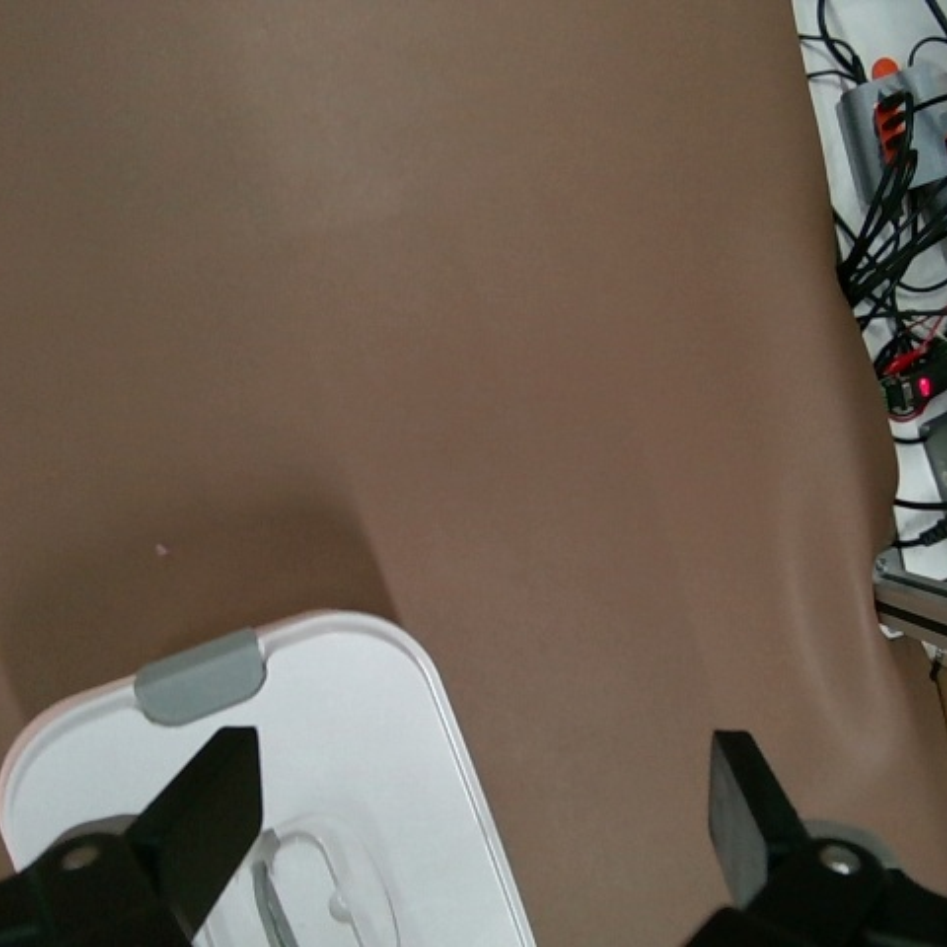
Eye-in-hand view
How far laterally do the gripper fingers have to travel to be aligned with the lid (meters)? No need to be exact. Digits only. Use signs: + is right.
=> -0.08
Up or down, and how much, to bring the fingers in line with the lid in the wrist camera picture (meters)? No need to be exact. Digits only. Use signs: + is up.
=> -0.17
